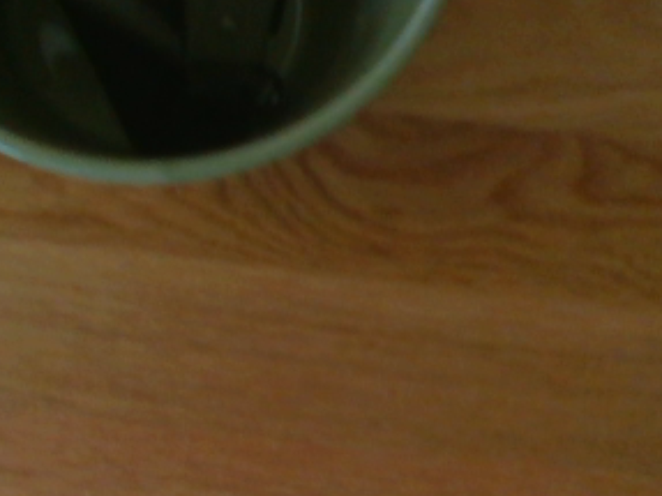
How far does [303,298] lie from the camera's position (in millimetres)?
408

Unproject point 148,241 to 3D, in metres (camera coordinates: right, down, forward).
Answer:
(-0.053, -0.002, 0.403)

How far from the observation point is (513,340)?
16.36 inches

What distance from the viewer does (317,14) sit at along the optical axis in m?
0.383

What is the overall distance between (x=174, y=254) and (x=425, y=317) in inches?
2.99

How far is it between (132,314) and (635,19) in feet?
0.566

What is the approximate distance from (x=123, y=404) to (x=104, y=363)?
1.3 centimetres

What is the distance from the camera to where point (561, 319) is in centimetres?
41.8

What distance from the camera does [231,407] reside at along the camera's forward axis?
40.6 cm

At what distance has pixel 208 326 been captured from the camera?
0.405m

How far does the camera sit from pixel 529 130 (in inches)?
16.40

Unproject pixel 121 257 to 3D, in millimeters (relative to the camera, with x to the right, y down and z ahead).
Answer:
(-61, 3, 403)

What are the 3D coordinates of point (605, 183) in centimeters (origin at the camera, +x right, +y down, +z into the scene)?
(8.1, -1.9, 42.0)

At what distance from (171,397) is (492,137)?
121mm

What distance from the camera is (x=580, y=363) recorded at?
41.8 cm

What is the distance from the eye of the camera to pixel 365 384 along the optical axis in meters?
0.410

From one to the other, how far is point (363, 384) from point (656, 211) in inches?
3.99

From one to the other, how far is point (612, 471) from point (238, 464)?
0.110 metres
